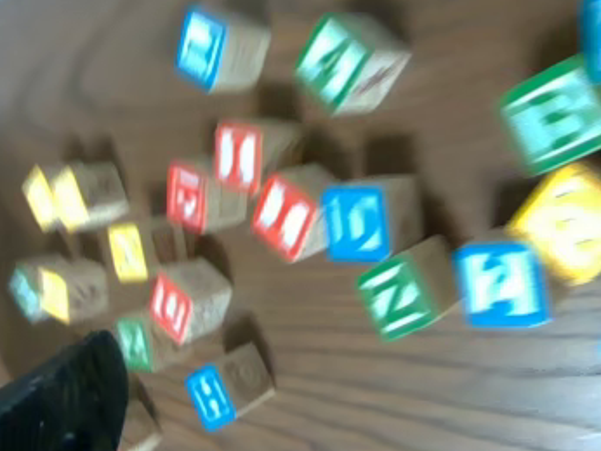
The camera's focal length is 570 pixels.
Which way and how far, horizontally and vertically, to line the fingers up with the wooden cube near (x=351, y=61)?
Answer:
1.4 centimeters to the left / 1.2 centimeters up.
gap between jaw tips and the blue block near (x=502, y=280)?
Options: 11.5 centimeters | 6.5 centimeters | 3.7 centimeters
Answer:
11.5 centimeters
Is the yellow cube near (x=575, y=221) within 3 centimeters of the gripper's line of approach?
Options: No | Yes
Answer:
No
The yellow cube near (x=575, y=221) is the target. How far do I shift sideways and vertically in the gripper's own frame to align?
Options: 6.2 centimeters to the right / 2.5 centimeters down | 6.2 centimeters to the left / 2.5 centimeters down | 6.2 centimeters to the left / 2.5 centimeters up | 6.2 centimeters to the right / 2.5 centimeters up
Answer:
6.2 centimeters to the right / 2.5 centimeters down
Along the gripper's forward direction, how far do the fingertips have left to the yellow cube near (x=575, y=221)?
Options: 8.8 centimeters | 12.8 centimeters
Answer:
8.8 centimeters
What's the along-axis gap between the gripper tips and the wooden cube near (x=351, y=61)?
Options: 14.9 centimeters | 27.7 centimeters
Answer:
14.9 centimeters
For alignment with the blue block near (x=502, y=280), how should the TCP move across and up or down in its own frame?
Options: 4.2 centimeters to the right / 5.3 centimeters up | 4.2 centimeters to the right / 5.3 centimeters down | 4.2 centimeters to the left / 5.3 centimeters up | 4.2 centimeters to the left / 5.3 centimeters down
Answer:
4.2 centimeters to the right / 5.3 centimeters down
